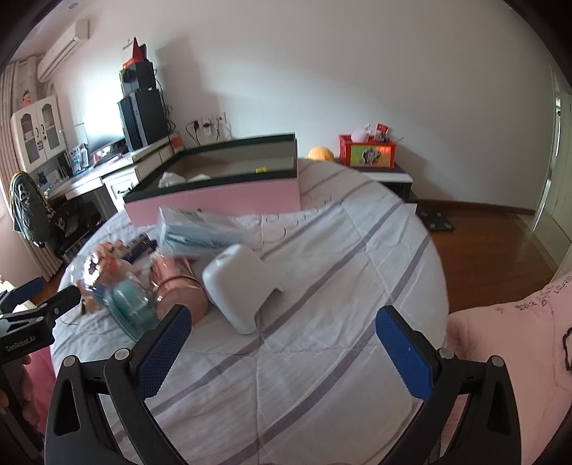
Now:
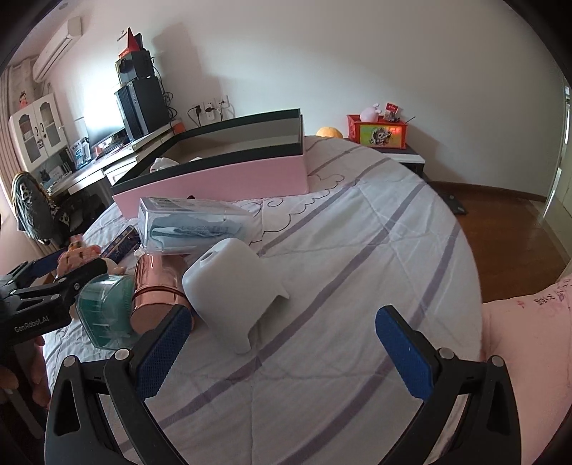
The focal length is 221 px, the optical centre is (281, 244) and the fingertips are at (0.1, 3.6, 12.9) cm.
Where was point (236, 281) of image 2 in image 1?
[246, 275]
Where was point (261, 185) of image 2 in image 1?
[260, 203]
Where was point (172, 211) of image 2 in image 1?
[184, 222]
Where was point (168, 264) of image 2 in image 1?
[180, 265]
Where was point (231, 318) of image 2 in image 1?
[239, 306]
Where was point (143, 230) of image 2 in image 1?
[160, 235]
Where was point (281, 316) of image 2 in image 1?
[278, 305]
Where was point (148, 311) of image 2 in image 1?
[170, 300]
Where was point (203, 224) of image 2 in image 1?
[209, 236]
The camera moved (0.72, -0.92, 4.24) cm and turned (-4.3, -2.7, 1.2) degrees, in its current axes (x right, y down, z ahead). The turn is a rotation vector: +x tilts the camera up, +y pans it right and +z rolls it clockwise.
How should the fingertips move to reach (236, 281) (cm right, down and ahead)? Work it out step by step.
In image 1: (246, 275)
Lens distortion: small
Without the rotation = (246, 275) rotated by (4.3, 2.7, -1.2) degrees = (257, 259)
Shift in y = 259 - 281 = -22 px
Pixels from centre = 259 - 244 = 15 px
Depth = (focal length × move down - pixels from centre × move ahead) / shift = (221 × (-0.92) - 15 × 4.24) / (-22) = (-203.32 - 63.6) / (-22) = -266.92 / (-22) = 12.1 cm
Right of the camera = (x - centre x) × depth / focal length = (236 - 281) × 12.1 / 221 = -2.5 cm
Down from the camera = (y - centre y) × depth / focal length = (281 - 244) × 12.1 / 221 = 2.0 cm
Offset = (right, down, depth) - fingertips = (-2.5, 2.0, 12.1) - (0.1, 3.6, 12.9) = (-2.6, -1.6, -0.8) cm
Between the fingers? maybe
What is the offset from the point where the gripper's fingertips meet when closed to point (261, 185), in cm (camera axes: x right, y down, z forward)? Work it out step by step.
In image 1: (260, 203)
Lens distortion: small
Without the rotation = (260, 203) rotated by (4.3, 2.7, -1.2) degrees = (269, 186)
Shift in x = 269 - 261 = 8 px, too small to triangulate
Depth ≈ 23.7 cm
Right of the camera ≈ -2.2 cm
Down from the camera ≈ -6.6 cm
Offset = (right, down, depth) - fingertips = (-2.2, -6.6, 23.7) - (0.1, 3.6, 12.9) = (-2.3, -10.2, 10.8) cm
Between the fingers? no
